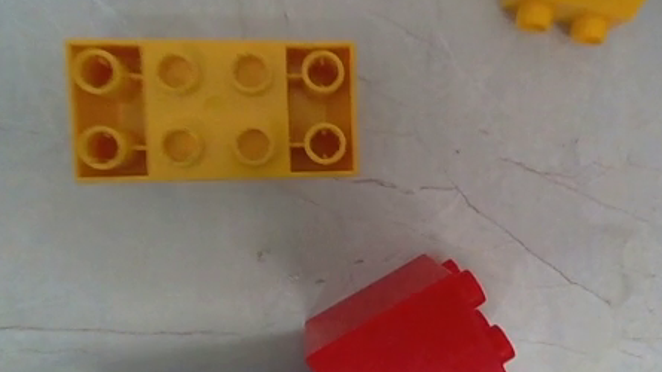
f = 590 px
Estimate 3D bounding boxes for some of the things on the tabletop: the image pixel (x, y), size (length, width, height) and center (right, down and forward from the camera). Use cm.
1. yellow toy block: [143, 110]; [6.2, 3.1, 2.3]; [-2.5, -1.7, 14.5] cm

